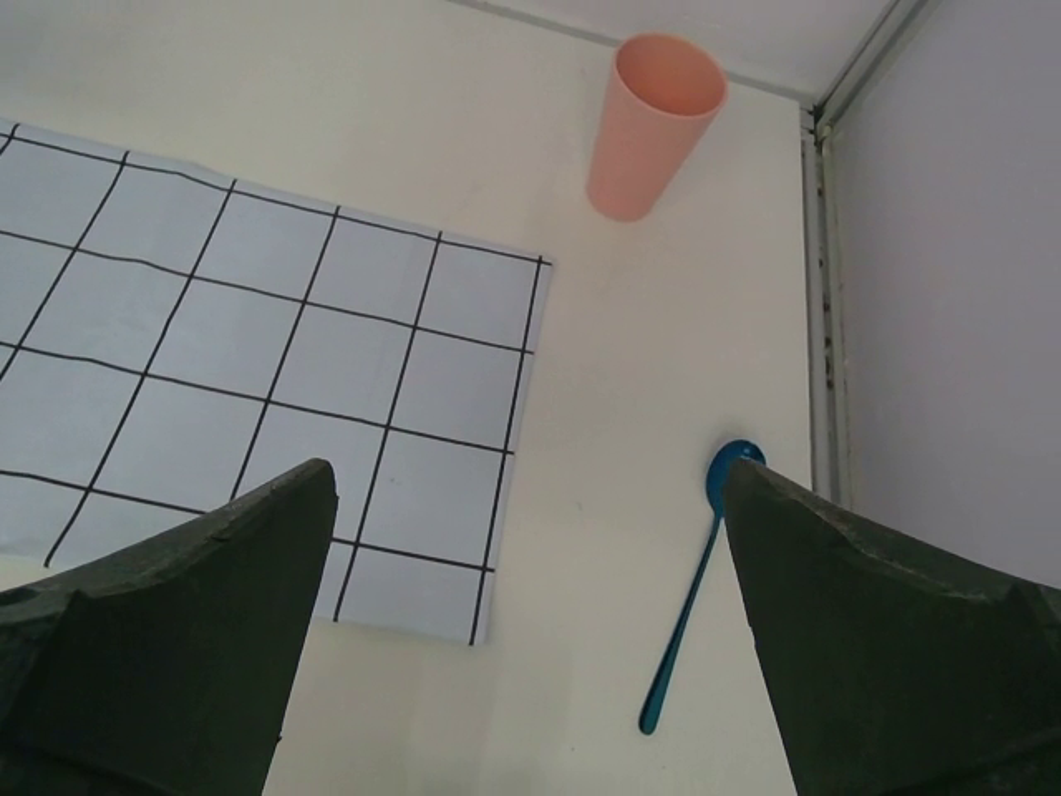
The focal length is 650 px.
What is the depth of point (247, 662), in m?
0.10
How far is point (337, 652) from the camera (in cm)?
38.5
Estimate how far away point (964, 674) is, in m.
0.07
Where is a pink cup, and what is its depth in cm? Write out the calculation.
Pixel: (668, 87)
Endpoints: (589, 198), (692, 44)
Span in pixels = sqrt((692 - 589)^2 + (198 - 44)^2) = 185 px
Real span: about 13.9 cm
Distance = focal length * real span / span in pixels = 650 * 13.9 / 185 = 48.8 cm
